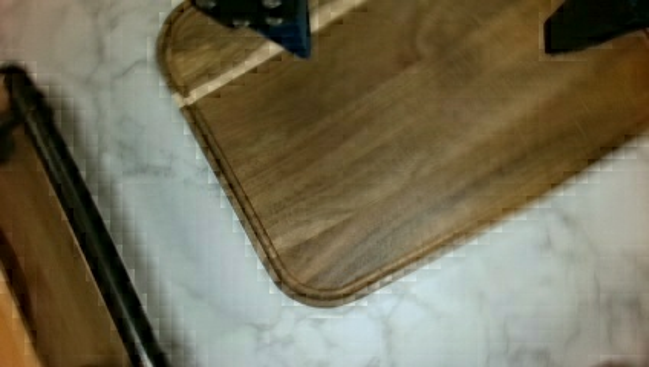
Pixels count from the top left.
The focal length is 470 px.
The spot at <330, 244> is 15 millimeters above the countertop.
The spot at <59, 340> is 94 millimeters above the countertop.
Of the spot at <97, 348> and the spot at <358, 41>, the spot at <97, 348> is higher.
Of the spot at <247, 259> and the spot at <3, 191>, the spot at <247, 259> is lower.
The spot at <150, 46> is 0 millimeters above the countertop.
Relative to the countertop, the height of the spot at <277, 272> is 16 millimeters.
